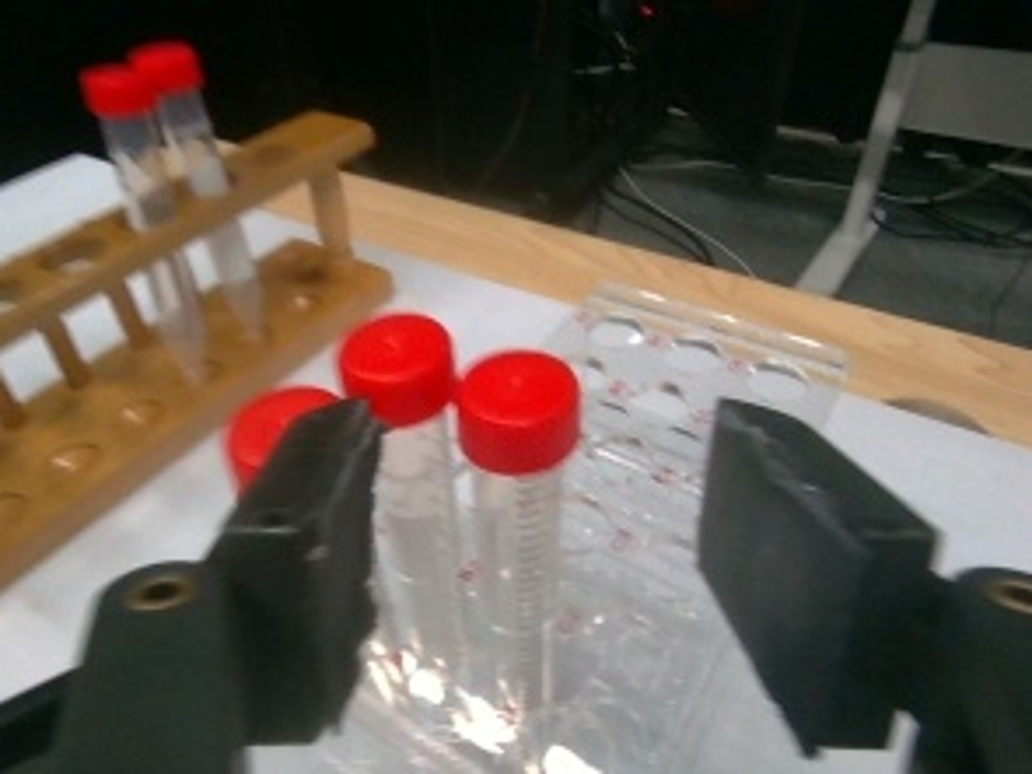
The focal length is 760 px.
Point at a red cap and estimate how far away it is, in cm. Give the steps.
Pixel: (519, 387)
Edges: (517, 351), (517, 474)
Span in pixels = 474 - 351 = 123 px
Real span ≈ 2.1 cm
Distance from the camera = focal length * real span / span in pixels = 760 * 2.1 / 123 = 13.0 cm
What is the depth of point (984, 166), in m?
1.72
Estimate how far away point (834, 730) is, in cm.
7.3
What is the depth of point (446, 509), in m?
0.15
